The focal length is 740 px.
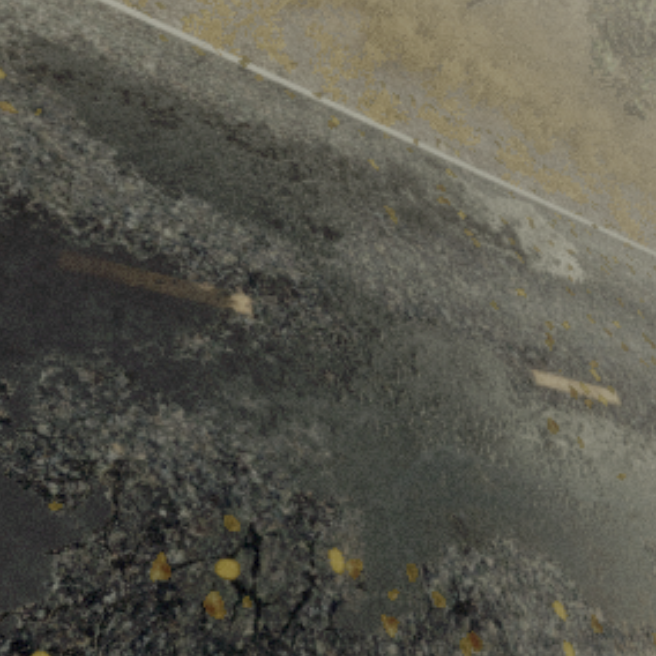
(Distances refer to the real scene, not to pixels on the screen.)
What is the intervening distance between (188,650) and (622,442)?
217 inches

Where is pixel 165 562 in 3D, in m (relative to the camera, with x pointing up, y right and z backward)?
(-1.24, -0.88, -4.69)

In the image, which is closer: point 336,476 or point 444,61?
point 336,476

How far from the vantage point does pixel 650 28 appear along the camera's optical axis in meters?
15.5

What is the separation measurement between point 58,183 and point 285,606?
130 inches

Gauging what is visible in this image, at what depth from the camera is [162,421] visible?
202 inches

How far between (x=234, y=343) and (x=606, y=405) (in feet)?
15.7

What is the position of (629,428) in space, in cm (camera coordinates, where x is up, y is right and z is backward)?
(-108, 347, -859)

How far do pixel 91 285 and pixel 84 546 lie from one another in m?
1.70

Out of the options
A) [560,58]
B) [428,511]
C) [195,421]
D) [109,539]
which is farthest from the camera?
[560,58]

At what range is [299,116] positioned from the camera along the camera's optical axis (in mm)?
8289

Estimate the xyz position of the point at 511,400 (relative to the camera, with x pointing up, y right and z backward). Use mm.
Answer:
(-656, 1849, -7520)

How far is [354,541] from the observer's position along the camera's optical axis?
18.2 ft

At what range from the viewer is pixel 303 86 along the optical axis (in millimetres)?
9075

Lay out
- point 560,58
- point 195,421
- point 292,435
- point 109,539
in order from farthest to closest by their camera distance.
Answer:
1. point 560,58
2. point 292,435
3. point 195,421
4. point 109,539

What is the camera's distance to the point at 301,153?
7831 millimetres

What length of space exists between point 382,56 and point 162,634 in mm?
8190

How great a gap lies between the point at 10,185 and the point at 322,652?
368 centimetres

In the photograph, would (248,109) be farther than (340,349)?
Yes

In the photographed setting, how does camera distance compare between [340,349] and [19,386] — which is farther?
[340,349]

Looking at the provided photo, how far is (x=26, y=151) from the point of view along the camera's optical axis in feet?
18.4

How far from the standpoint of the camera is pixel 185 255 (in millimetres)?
5982

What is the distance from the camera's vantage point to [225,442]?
17.5 feet
